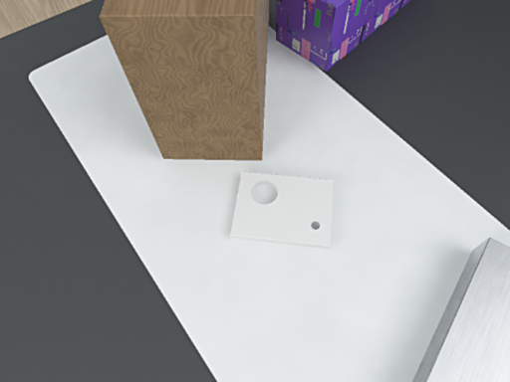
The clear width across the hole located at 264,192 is 2.6 cm.
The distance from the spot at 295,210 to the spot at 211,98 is 12.6 cm.
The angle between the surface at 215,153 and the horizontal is 90 degrees.
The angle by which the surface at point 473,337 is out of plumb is 90 degrees.
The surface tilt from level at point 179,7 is 0 degrees.
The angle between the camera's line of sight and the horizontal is 61 degrees.
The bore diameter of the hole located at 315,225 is 0.8 cm.
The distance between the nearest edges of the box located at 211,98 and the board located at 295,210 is 1.7 cm.
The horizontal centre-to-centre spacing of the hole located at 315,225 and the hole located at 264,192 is 5.8 cm.
